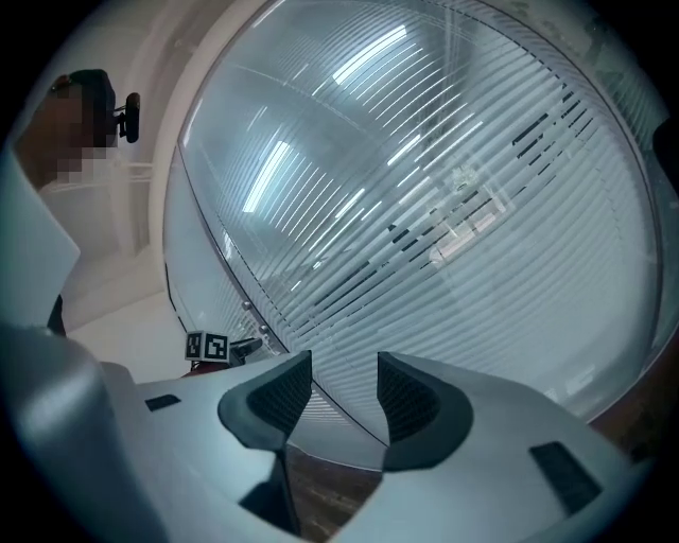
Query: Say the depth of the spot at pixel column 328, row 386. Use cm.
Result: Around 40 centimetres.
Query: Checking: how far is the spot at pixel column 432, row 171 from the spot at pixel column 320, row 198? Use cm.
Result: Around 18 centimetres.
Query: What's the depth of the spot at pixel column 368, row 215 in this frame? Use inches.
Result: Around 9 inches.
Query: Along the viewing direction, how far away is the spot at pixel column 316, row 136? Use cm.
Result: Around 24 centimetres.
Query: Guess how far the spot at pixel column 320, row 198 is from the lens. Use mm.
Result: Around 266 millimetres.
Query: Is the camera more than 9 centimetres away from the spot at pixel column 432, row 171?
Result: Yes.
